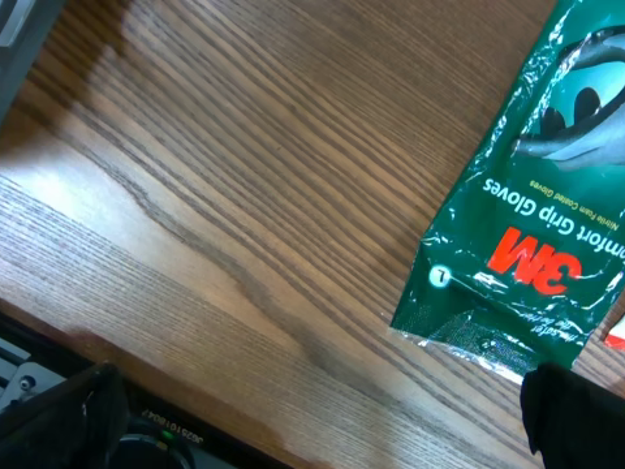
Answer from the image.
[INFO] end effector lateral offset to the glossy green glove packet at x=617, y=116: right 0.164 meters
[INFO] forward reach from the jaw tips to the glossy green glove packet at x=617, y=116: 0.173 meters
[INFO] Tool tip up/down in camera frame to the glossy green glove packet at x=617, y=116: up
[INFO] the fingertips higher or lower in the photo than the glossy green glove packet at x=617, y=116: lower
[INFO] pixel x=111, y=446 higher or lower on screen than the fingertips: lower
